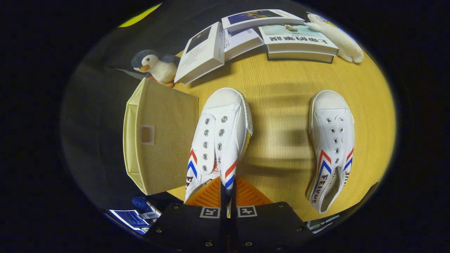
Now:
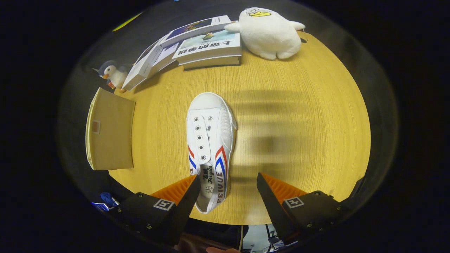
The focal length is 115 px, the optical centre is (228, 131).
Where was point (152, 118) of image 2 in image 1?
hidden
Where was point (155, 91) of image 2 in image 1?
[232, 84]
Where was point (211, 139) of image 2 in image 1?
[347, 145]
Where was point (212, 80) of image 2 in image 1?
[314, 76]
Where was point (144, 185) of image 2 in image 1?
hidden
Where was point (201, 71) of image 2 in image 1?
[296, 64]
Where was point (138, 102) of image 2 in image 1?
[201, 98]
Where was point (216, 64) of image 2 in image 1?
[309, 59]
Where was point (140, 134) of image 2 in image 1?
hidden
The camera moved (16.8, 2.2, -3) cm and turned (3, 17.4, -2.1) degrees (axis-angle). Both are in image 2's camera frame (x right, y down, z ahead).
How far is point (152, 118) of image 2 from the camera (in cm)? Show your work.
Same point in image 1: hidden, so can't triangulate
Depth ≈ 28.4 cm
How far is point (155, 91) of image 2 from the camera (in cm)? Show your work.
Same point in image 1: (232, 84)
Lens distortion: too large to triangulate
Depth ≈ 29.5 cm
